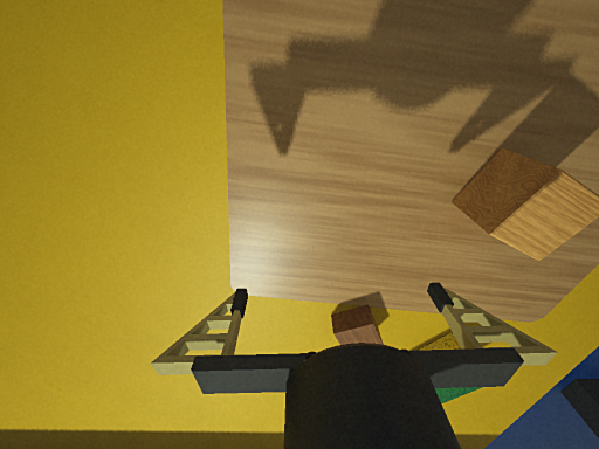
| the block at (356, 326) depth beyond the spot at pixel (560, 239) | 0.084 m |
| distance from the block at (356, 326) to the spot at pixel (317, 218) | 0.116 m |
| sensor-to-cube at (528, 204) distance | 0.133 m |
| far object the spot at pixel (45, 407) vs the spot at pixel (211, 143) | the spot at pixel (45, 407) |
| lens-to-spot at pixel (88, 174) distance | 0.174 m |
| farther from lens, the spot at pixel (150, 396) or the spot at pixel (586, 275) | the spot at pixel (150, 396) |
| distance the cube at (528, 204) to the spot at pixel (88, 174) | 0.282 m |
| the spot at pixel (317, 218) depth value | 0.191 m |
